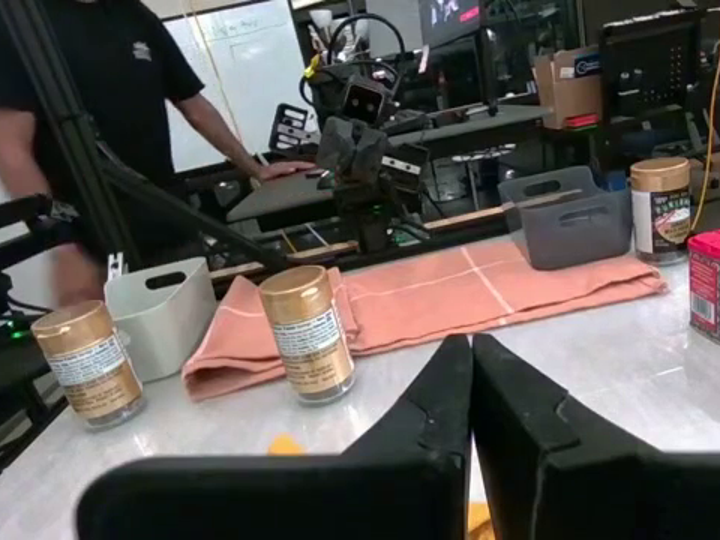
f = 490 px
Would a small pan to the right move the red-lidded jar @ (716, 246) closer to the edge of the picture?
no
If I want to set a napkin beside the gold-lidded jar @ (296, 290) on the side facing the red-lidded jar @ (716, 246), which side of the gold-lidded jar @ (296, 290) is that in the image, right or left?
right
